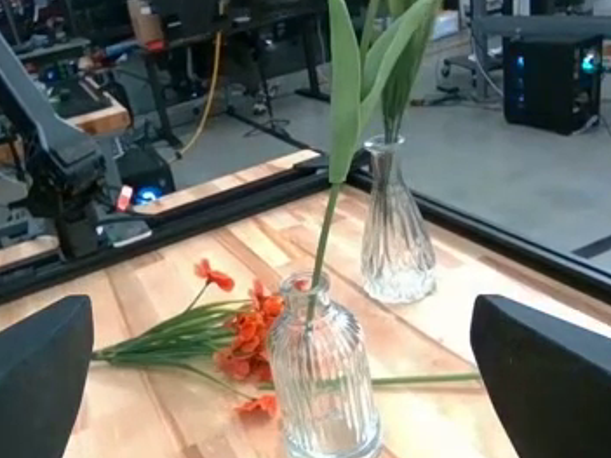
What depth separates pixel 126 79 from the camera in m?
4.21

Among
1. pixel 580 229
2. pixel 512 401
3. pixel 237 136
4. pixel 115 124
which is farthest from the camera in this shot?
pixel 237 136

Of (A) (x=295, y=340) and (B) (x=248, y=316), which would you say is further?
(B) (x=248, y=316)

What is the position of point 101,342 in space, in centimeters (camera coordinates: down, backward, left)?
(10.9, -53.3, 19.7)

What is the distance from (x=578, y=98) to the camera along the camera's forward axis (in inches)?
124.33

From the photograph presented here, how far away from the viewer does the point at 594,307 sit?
480 mm

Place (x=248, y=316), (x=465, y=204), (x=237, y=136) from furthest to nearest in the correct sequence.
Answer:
(x=237, y=136) > (x=465, y=204) > (x=248, y=316)

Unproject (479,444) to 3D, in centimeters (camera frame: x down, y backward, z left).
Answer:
(13.6, -37.0, -10.8)

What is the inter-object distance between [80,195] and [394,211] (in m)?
0.38

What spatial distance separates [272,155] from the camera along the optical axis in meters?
3.70

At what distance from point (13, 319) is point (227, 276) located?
0.827 ft

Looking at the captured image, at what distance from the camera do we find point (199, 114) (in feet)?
15.15

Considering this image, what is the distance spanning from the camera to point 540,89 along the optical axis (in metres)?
3.30

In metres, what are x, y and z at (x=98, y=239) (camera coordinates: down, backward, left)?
(0.013, -0.689, 0.259)

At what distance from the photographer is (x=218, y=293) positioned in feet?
1.93

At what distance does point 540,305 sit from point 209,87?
4350mm

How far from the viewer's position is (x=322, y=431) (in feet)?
1.16

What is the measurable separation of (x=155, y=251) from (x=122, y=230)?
5.3 cm

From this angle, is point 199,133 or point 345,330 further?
point 199,133

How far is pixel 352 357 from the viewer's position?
34.1cm

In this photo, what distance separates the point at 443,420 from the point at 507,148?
9.898ft

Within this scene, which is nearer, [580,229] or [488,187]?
[580,229]

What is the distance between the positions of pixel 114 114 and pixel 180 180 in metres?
1.91
